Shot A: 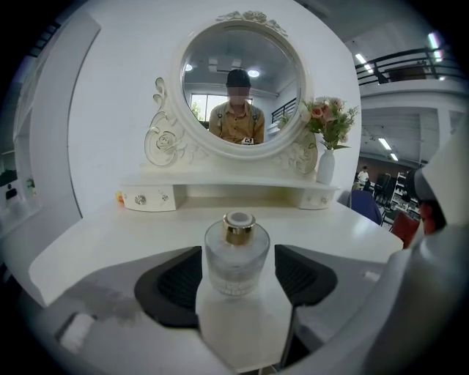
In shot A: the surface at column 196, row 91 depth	3.032 m.
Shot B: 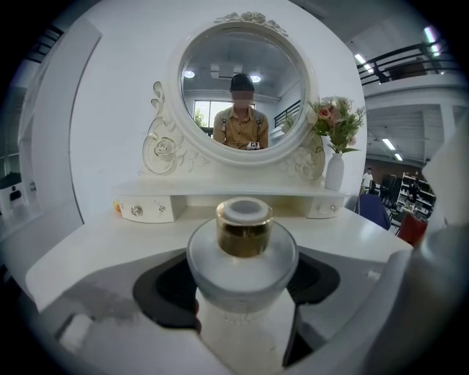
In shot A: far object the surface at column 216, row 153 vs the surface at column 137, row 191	The surface at column 216, row 153.
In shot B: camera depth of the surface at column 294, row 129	0.326 m.
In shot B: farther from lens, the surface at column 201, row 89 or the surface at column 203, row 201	The surface at column 201, row 89.
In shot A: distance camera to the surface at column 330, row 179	0.340 m.
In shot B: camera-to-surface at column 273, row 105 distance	3.517 m.
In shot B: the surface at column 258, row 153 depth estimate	0.332 m.
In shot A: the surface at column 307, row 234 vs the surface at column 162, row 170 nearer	The surface at column 307, row 234.
